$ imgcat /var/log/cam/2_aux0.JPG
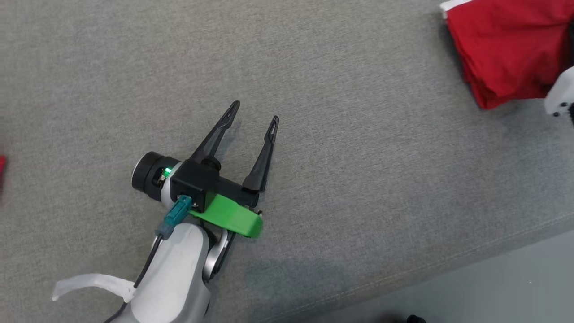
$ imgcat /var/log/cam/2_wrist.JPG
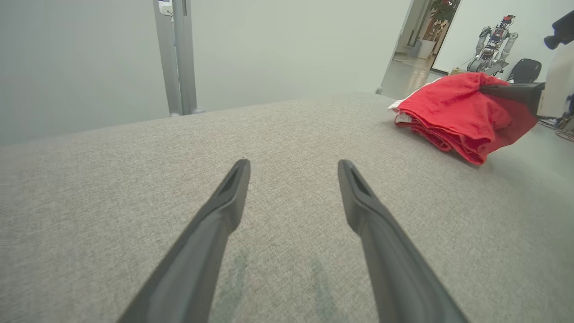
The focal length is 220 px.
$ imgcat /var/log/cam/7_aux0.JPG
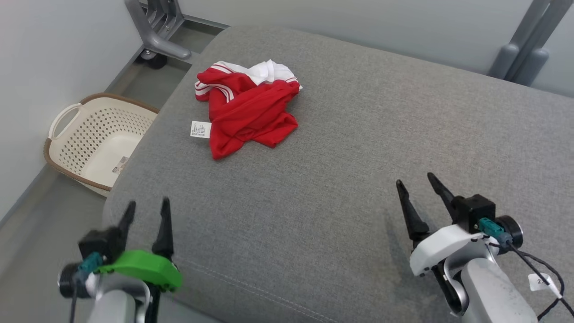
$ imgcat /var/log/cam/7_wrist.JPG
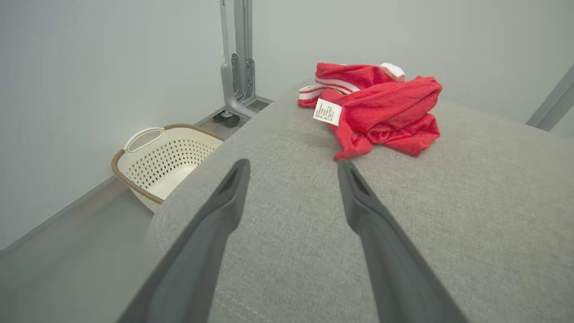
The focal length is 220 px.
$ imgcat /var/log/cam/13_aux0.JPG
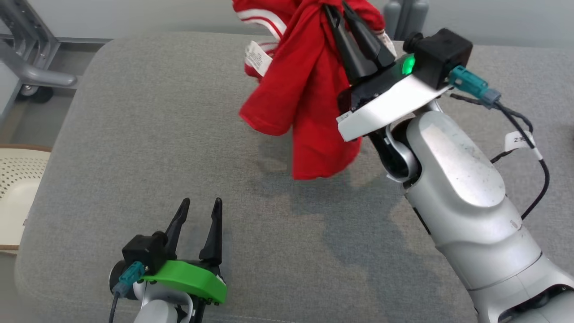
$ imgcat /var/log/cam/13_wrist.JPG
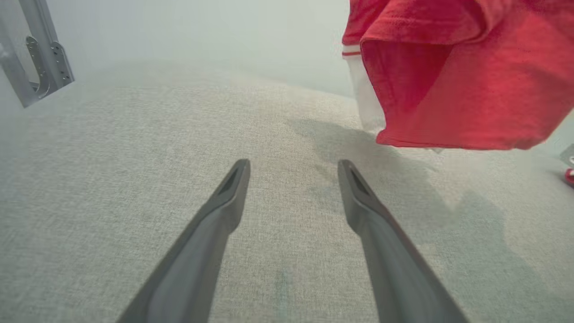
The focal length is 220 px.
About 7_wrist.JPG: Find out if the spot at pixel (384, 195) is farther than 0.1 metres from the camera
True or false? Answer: true
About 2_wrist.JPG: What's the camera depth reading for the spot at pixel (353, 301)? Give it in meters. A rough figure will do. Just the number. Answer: 0.12
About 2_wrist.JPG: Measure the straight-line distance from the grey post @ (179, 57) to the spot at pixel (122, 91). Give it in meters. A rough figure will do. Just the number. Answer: 0.15
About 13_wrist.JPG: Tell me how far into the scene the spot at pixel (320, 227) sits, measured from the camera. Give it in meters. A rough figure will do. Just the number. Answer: 0.19
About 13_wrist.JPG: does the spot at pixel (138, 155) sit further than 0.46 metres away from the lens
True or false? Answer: false
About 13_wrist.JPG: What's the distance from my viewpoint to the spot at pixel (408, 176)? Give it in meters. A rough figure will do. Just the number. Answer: 0.27
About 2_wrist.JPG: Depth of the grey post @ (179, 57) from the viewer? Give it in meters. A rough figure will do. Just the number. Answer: 0.52
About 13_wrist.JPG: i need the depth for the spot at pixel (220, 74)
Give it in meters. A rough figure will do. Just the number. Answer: 0.38
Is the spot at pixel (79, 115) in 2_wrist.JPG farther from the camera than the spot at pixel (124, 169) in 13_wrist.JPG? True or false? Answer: true
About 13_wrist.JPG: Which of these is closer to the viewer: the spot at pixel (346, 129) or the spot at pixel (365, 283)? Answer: spot at pixel (365, 283)
